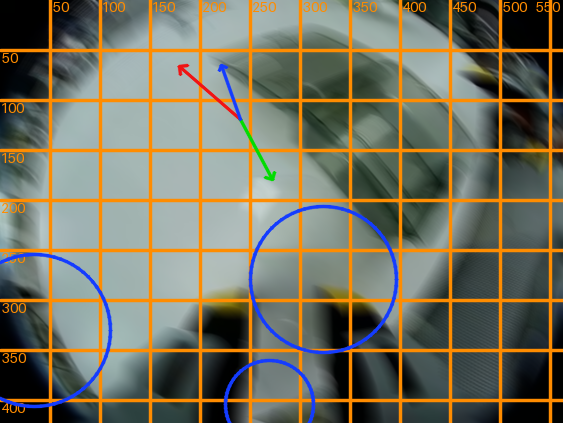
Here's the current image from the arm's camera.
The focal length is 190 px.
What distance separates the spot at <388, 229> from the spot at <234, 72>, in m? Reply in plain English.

They're about 0.186 m apart.

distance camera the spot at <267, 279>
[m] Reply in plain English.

Its depth is about 0.128 m.

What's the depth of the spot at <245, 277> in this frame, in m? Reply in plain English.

The spot at <245, 277> sits about 0.128 m away.

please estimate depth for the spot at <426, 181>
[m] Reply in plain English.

0.150 m from the camera.

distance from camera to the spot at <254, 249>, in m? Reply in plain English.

The spot at <254, 249> sits about 0.132 m away.

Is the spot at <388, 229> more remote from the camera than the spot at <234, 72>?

No.

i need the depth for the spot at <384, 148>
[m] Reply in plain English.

Estimated at 0.154 m.

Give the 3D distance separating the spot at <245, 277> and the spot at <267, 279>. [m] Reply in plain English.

It's about 0.016 m.

